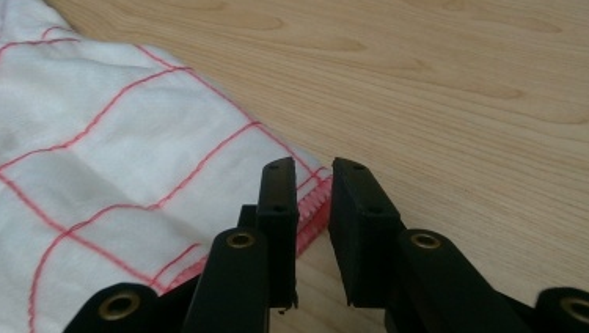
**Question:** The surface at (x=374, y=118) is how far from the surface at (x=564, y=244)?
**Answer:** It comes to 92 mm.

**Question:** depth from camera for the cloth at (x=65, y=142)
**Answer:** Estimated at 160 mm.

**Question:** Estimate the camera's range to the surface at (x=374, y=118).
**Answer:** 170 mm.

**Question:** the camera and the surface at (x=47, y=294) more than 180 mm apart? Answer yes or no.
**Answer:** no

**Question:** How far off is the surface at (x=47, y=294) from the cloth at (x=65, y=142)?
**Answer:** Estimated: 87 mm.

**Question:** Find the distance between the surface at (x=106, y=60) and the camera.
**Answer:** The depth is 183 mm.

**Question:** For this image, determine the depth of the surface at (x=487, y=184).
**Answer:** 152 mm, roughly.

